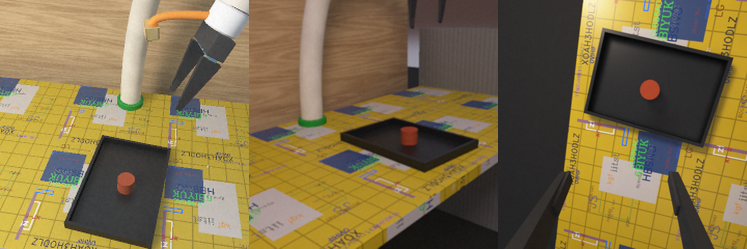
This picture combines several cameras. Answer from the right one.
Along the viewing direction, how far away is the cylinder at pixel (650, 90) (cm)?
36.2 cm.
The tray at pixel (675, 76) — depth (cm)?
38.0 cm.
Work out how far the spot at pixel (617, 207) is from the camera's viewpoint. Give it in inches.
17.9 in.
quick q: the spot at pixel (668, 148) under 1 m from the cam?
Yes.
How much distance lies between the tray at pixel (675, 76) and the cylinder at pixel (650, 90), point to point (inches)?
3.0 in.
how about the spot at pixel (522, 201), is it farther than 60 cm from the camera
Yes.
